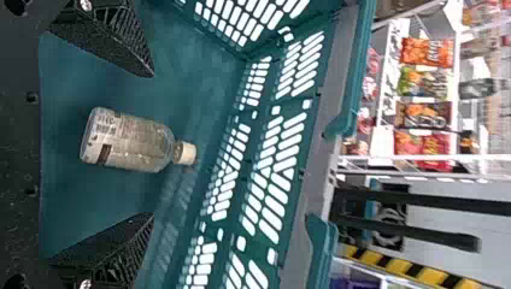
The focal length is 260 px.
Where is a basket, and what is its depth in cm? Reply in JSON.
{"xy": [66, 199], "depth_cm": 30.6}
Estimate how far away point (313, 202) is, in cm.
24.3
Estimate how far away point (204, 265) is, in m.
0.334
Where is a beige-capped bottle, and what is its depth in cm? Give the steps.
Pixel: (129, 141)
Edge pixels: (83, 132), (194, 160)
Size in pixels = √((194 - 83)² + (160 - 132)²) = 114 px
True size ≈ 13.9 cm
Distance = focal length × true size / size in pixels = 260 × 13.9 / 114 = 31.7 cm
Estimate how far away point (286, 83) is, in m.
0.347
